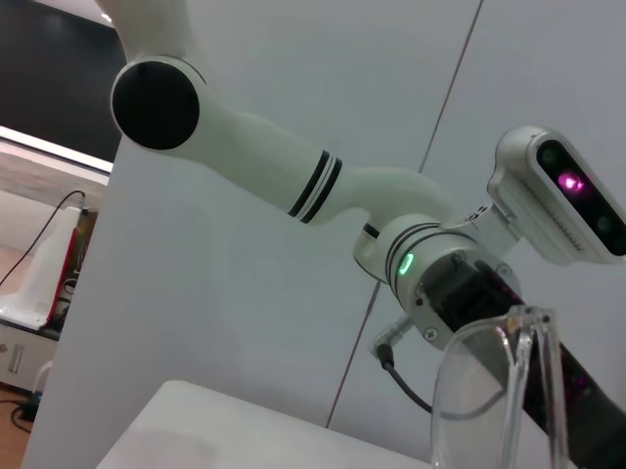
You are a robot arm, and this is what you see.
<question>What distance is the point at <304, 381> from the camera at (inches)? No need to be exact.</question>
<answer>~32 inches</answer>
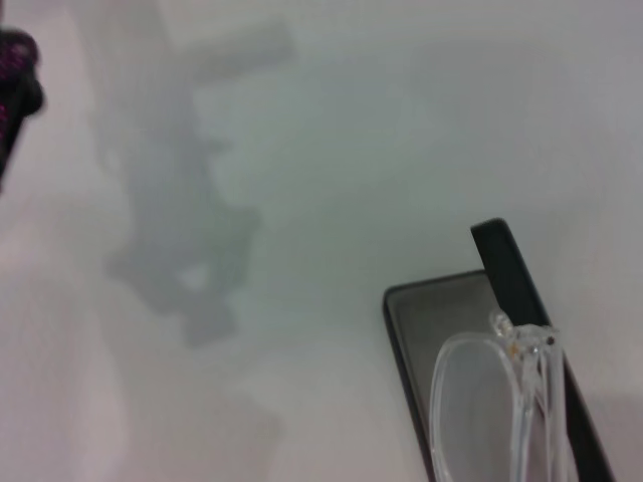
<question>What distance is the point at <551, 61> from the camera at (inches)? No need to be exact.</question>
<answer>~17 inches</answer>
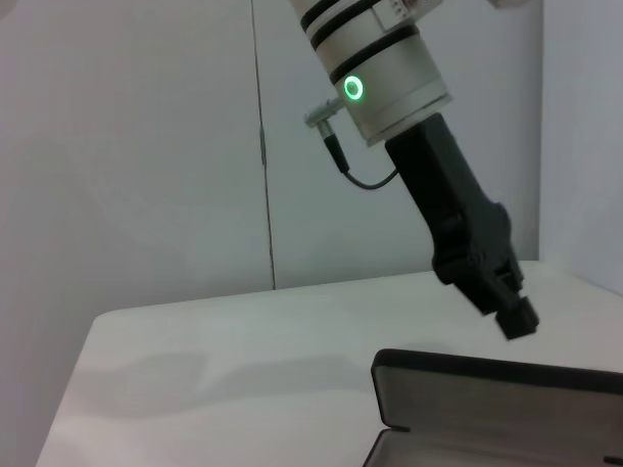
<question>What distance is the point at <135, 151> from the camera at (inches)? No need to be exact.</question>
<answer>~30 inches</answer>
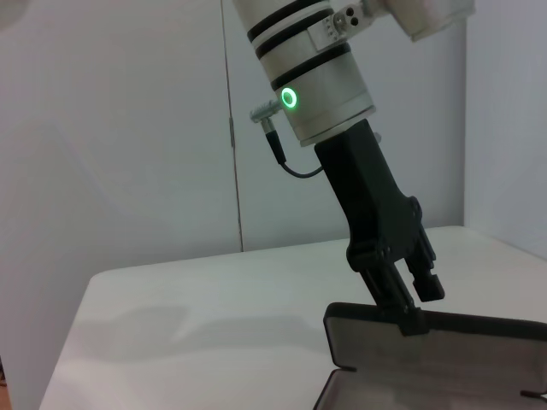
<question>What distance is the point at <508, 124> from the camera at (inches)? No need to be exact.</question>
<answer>~28 inches</answer>
